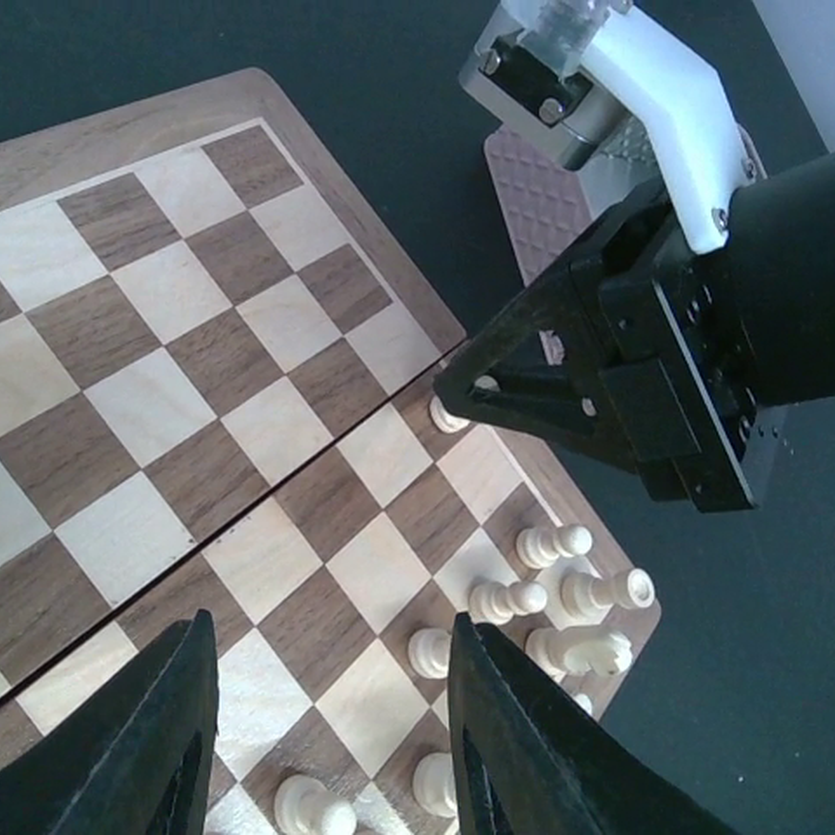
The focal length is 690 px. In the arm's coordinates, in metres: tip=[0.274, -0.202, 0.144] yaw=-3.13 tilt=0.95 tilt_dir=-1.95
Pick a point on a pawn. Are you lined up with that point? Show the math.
Pawn: pixel (307, 809)
Spot straight below the gripper: (149, 682)
Gap right in the image ≈ 0.043 m
Gap up in the image ≈ -0.031 m
Image right, in the arm's axes = (cos(yaw), sin(yaw)) = (cos(-3.13), sin(-3.13)) = (-1.000, -0.012)
Image up, in the arm's axes = (-sin(yaw), cos(yaw)) = (0.012, -1.000)
Move = gap right * image right + gap up * image up = 0.043 * (-1.000, -0.012) + (-0.031) * (0.012, -1.000) = (-0.043, 0.030) m
Goal = tip + move = (0.274, -0.202) + (-0.043, 0.030) = (0.231, -0.172) m
Distance to move = sqrt((-0.043)^2 + 0.030^2) = 0.052 m
Lined up (within 0.02 m)? 0.052 >= 0.02, so no
